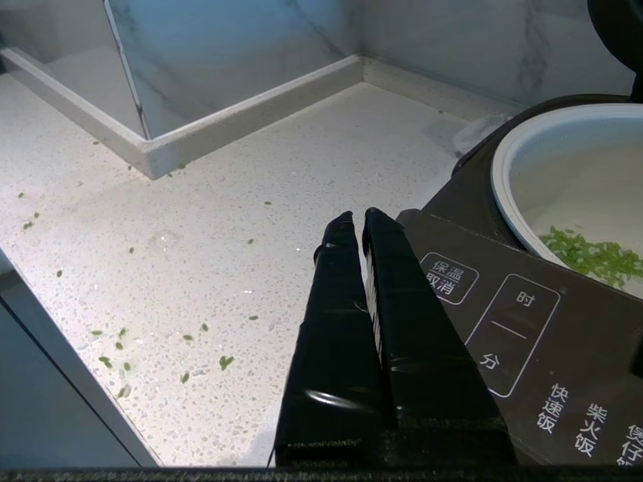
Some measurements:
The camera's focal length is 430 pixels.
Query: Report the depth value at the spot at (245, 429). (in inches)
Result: 12.3 in
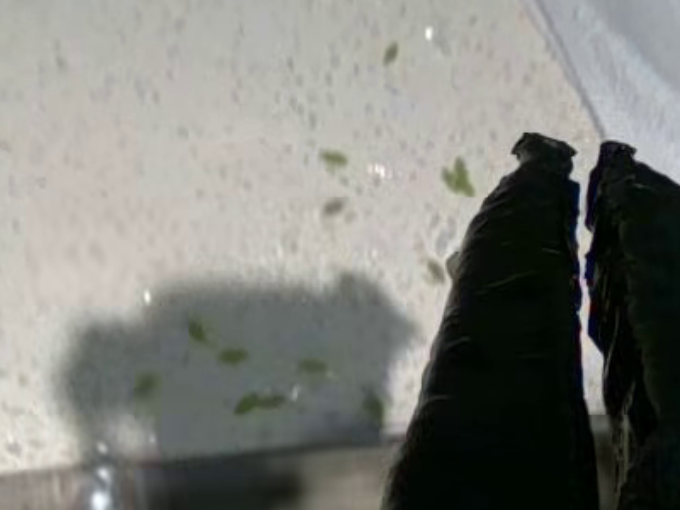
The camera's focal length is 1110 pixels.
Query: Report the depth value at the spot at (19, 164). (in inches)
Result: 13.4 in
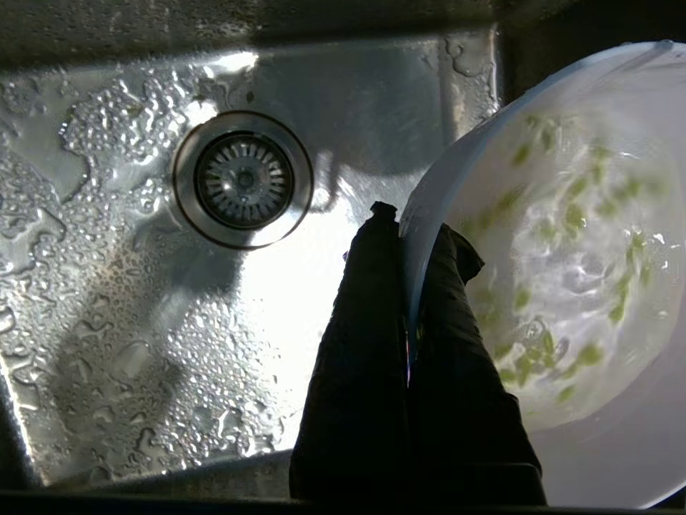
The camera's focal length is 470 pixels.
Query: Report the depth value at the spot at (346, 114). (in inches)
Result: 15.1 in
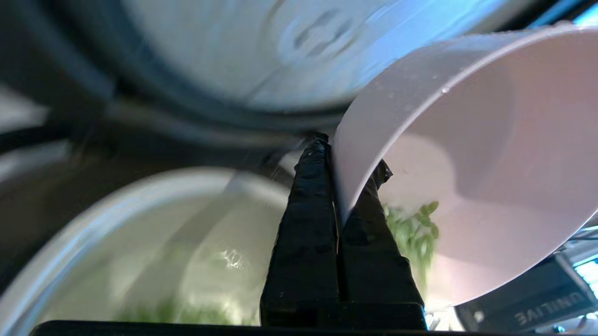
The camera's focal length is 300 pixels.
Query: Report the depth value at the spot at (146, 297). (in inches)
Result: 9.4 in
